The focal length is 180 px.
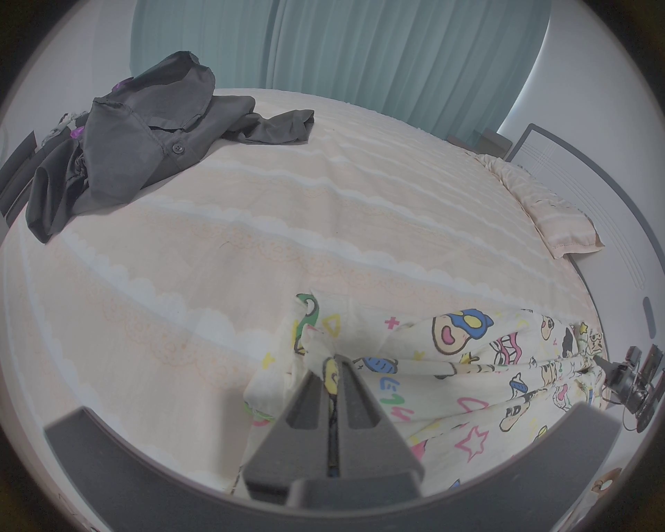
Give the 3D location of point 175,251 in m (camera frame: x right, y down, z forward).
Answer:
(-0.105, -0.010, 0.097)

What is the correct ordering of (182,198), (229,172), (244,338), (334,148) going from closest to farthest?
(244,338)
(182,198)
(229,172)
(334,148)

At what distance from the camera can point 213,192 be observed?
13.7 centimetres

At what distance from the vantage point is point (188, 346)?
7.1 centimetres

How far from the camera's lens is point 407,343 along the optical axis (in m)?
0.089

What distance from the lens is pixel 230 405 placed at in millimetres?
62

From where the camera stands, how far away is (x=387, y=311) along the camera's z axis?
103 mm

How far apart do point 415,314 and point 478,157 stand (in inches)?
42.45

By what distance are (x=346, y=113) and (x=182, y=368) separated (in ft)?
2.425

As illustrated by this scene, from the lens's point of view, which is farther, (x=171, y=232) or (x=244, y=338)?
(x=171, y=232)

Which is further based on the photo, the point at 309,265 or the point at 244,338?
the point at 309,265

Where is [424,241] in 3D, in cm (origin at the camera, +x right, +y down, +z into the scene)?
(8.6, -2.3, 15.6)

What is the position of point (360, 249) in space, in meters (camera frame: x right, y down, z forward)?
(0.021, -0.012, 0.130)

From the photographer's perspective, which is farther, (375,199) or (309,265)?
(375,199)

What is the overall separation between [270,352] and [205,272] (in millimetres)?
62

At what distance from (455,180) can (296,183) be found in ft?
1.142

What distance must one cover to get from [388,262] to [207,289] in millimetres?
121

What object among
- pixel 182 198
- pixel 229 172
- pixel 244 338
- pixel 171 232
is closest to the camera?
pixel 244 338

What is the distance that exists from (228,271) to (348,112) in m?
0.720

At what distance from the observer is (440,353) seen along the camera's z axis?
88 millimetres

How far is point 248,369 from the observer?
0.240 feet

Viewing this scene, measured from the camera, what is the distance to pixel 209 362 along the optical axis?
7.0 centimetres

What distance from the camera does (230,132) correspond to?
20.1cm
